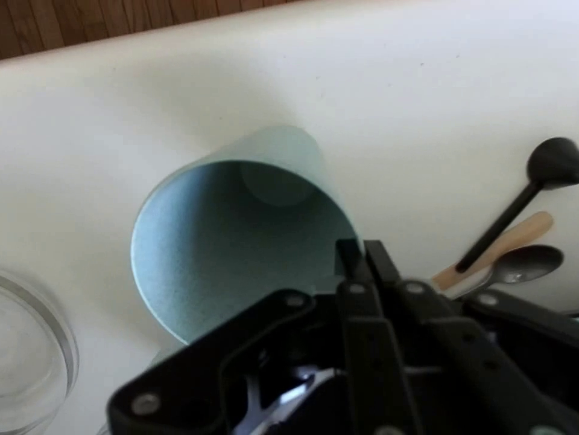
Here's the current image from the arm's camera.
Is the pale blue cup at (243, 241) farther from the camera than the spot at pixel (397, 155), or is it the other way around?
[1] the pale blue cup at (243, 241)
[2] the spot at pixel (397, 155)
2
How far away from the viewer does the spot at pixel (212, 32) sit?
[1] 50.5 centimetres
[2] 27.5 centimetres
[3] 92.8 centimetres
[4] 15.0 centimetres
2
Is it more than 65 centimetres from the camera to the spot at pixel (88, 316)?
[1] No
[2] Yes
1
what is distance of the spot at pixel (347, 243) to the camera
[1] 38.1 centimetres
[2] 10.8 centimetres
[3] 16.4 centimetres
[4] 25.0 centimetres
3
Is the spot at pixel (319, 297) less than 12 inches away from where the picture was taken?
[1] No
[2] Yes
2
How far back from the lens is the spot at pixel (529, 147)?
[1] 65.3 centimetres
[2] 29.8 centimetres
2
